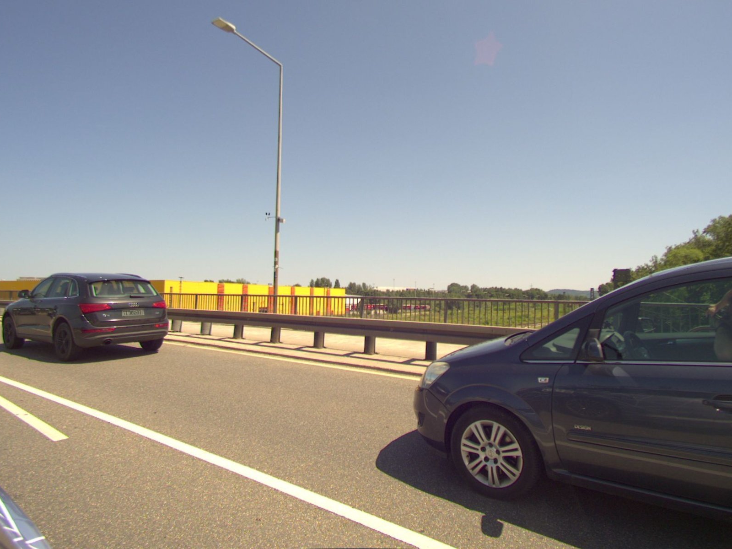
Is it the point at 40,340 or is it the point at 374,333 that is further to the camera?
the point at 40,340

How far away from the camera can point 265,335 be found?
12291 millimetres

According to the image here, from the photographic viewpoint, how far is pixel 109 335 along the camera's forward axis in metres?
7.79

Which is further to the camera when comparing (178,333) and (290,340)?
(290,340)

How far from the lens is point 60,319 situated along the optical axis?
8361 mm

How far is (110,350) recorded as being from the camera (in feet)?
26.1

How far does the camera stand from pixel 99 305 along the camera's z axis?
25.5 ft

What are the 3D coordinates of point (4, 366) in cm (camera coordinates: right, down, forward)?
(-640, 158, 801)

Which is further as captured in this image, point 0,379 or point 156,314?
point 156,314

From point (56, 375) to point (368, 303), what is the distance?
23.2 feet

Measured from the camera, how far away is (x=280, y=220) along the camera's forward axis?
48.0 feet

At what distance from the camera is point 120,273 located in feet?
30.0

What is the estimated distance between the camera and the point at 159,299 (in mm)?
8507

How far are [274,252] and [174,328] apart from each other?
20.8ft

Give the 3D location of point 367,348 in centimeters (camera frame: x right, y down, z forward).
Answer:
(2, 149, 951)

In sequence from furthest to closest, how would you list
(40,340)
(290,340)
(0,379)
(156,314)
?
(290,340) → (40,340) → (156,314) → (0,379)

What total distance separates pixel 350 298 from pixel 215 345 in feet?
12.3

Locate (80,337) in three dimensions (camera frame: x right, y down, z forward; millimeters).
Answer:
(-5096, 1098, 8083)

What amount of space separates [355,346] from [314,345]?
1.06 meters

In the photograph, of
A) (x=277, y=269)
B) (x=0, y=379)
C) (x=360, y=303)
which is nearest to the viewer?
(x=0, y=379)

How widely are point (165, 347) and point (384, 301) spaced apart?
5.24m

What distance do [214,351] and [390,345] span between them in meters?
3.80

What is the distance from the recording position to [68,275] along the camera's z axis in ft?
29.4
